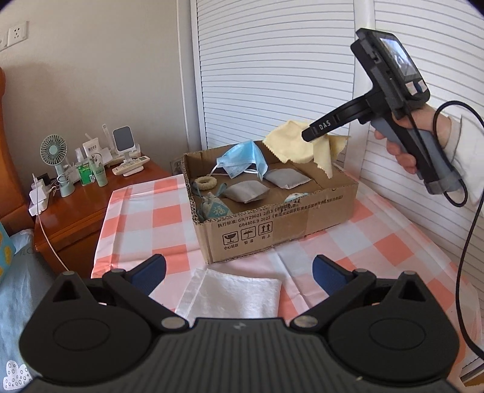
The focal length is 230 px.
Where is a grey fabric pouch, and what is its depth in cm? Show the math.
Location: (247, 191)
Edges: (226, 196), (266, 186)
Apparent span = sqrt((266 - 226)^2 + (196 - 186)^2) = 41 px
Actual span: about 7.2 cm
Depth = focal length * actual span / apparent span = 230 * 7.2 / 41 = 40.4 cm
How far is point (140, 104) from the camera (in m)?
0.854
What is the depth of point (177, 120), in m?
1.005
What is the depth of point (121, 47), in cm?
66.6
